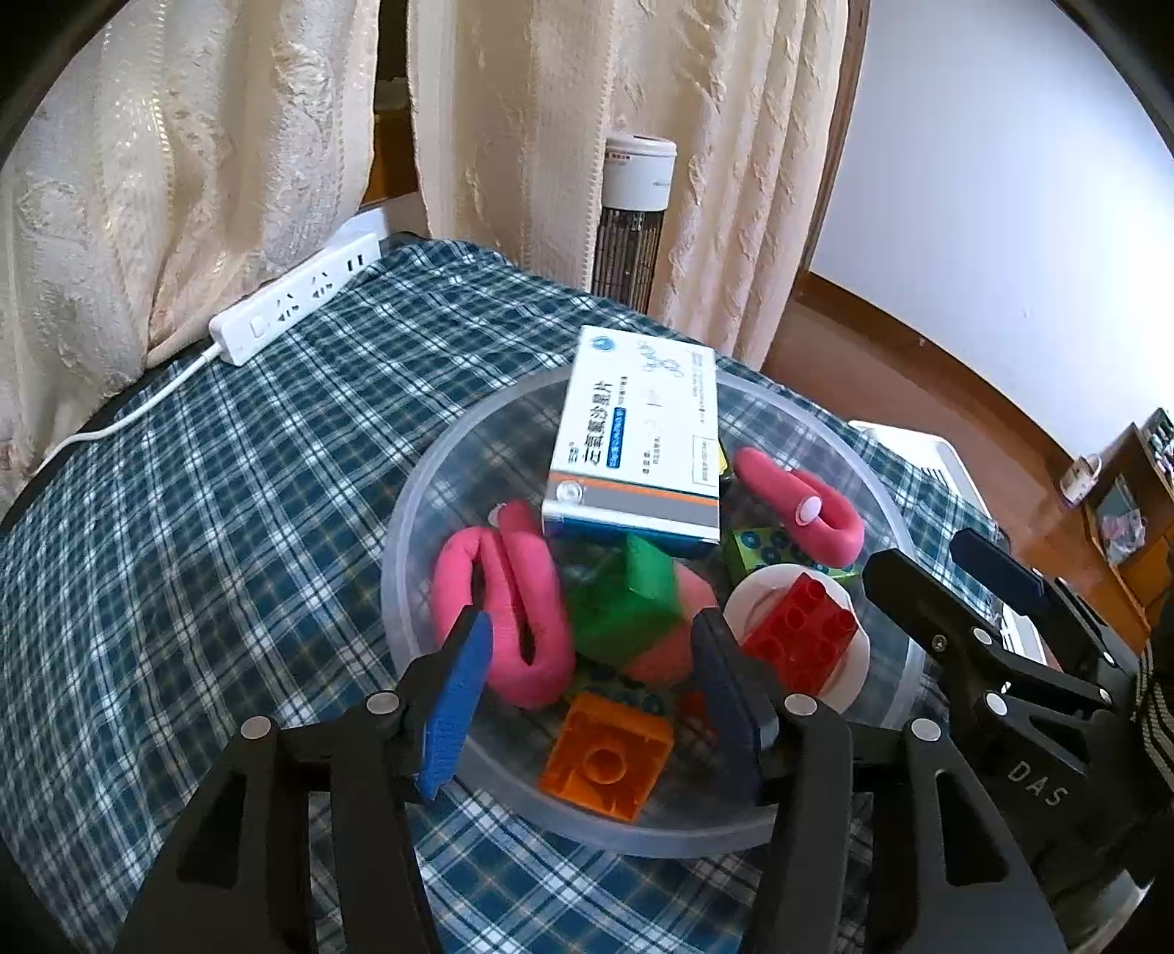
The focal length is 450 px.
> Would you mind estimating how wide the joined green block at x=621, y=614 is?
Around 2.8 cm across.
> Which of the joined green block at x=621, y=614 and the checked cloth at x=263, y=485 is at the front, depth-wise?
It looks like the joined green block is nearer.
